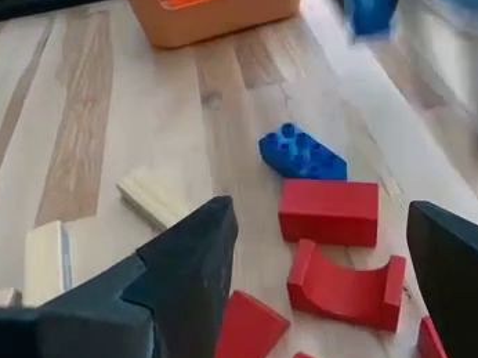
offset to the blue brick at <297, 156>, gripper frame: Left: 4 mm, down: 67 mm, forward: 205 mm.
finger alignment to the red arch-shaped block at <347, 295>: Right: 23 mm, down: 112 mm.
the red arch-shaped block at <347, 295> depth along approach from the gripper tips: 111 mm.
